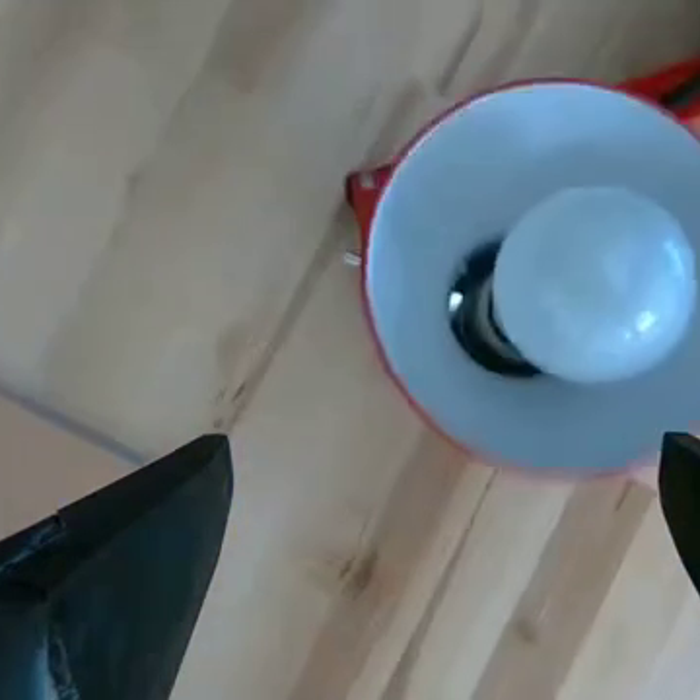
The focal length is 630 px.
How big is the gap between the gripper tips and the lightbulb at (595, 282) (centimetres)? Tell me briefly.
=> About 9.5 centimetres straight-line.
